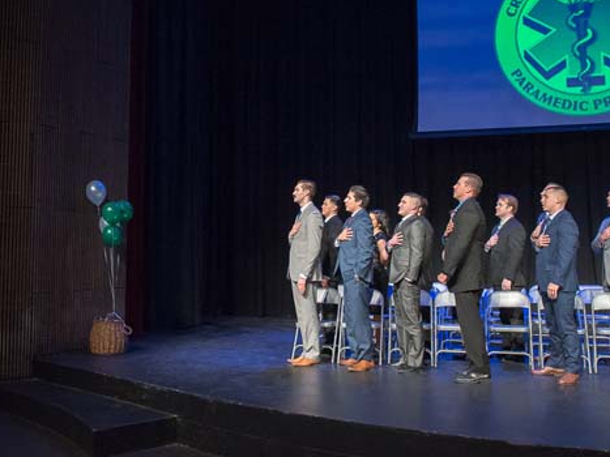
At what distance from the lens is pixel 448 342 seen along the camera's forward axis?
22.1 feet

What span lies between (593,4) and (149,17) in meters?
5.07

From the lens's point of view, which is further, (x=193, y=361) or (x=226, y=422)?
(x=193, y=361)

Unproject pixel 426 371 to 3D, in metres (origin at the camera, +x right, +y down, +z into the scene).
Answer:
(0.91, 1.07, 5.24)

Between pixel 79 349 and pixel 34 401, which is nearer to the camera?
pixel 34 401

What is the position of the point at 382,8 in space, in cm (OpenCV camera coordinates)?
(103, -296, 920)

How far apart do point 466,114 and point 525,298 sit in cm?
345

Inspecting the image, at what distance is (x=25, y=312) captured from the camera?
5.70 meters

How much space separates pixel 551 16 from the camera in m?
7.78

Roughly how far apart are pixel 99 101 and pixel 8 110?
91 centimetres

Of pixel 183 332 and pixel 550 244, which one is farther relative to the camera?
pixel 183 332

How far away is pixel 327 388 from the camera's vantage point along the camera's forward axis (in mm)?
4431

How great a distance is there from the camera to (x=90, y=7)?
630cm

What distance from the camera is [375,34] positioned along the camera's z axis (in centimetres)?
923

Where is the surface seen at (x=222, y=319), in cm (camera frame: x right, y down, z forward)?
(-112, 123, 928)

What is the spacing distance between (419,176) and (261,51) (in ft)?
9.76

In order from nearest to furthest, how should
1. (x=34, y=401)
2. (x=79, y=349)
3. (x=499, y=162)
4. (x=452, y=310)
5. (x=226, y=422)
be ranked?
(x=226, y=422)
(x=34, y=401)
(x=79, y=349)
(x=452, y=310)
(x=499, y=162)

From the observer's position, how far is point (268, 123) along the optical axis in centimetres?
982

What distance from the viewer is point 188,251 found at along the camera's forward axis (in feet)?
28.3

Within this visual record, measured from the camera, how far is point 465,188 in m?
4.97

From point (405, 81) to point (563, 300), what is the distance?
484 centimetres

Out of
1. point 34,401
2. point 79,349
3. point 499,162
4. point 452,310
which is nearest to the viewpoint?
point 34,401

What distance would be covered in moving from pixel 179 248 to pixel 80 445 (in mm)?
4519
